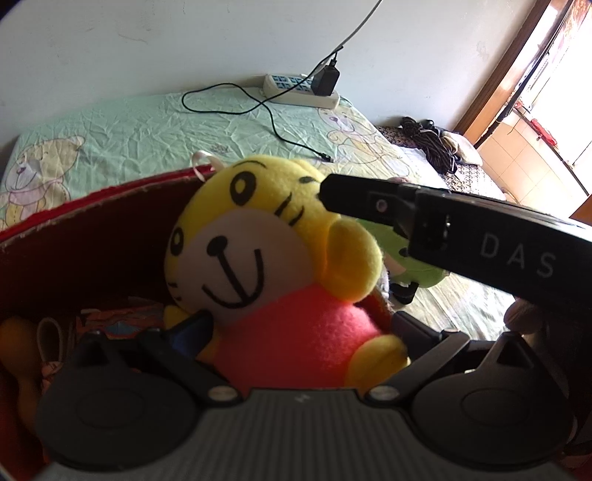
### the depth at the point at (156, 217)? Roughly is fine.
16 centimeters.

### What's the camera-distance offset of the point at (204, 167) beyond the point at (319, 228)? Roughly is fine.
4 centimeters.

### Which is more close to camera, the point at (469, 152) or the point at (356, 359)?
The point at (356, 359).

### What is the depth value of the point at (226, 265)? Roughly is fine.
13 centimeters.

### depth of the point at (360, 271)
Roughly is fine.
13 centimeters.

### Distance of the point at (469, 152) relative to the point at (226, 265)? Roughly is fine.
128 centimeters.

### What is the direct line distance between the point at (156, 217) and the point at (204, 167)? Roughly is fine.
5 centimeters.

